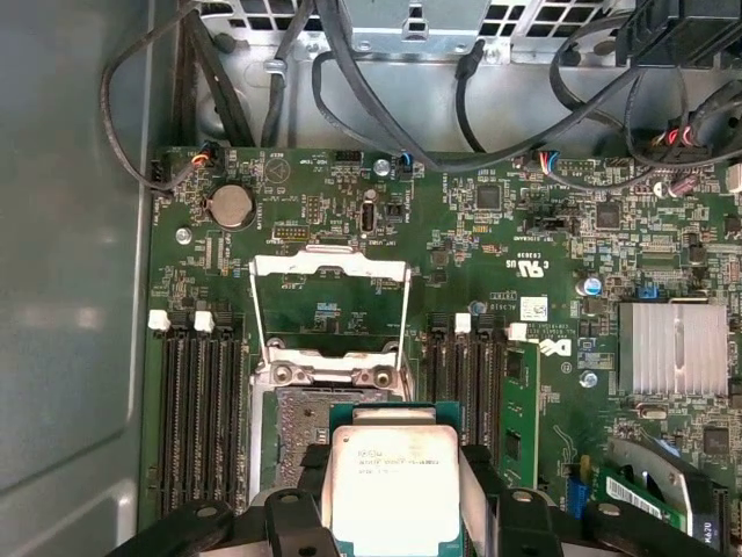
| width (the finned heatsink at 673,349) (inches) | 1.8 |
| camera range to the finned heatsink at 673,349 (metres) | 0.206 |
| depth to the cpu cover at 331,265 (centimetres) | 21.8 |
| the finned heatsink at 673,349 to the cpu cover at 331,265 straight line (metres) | 0.161 |
